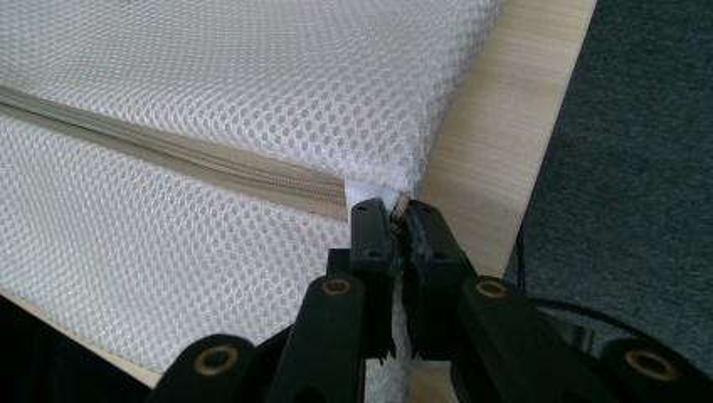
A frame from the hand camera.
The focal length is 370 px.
Input: Which is the more distant of the spot at 84,66 and the spot at 308,230?
Output: The spot at 84,66.
Input: Which is the more distant of the spot at 143,328 and the spot at 355,234?
Output: The spot at 143,328.
Input: Which is the more distant of the spot at 301,121 and the spot at 73,323?
Output: The spot at 73,323.
Input: From this vantage point, how far off is the spot at 52,321? Round it.
Output: 7 in.
Input: Tell me the distance between the spot at 308,230 and the spot at 52,321. Round it.
Output: 6 in.
Input: How long would a straight line from the spot at 301,121 to the spot at 355,234 be? Round it.
Output: 2 in.
